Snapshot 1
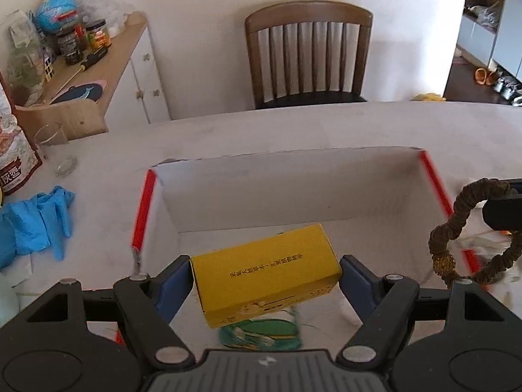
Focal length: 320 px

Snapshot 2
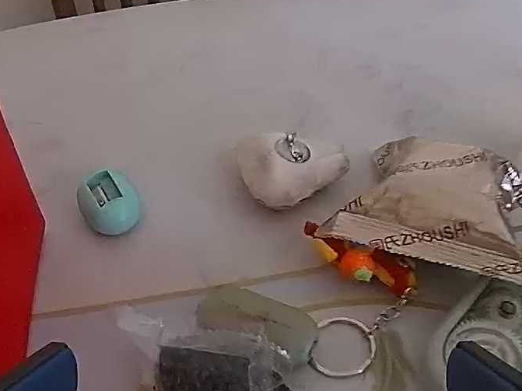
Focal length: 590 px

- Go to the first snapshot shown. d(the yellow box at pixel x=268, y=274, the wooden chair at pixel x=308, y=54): 42.5 inches
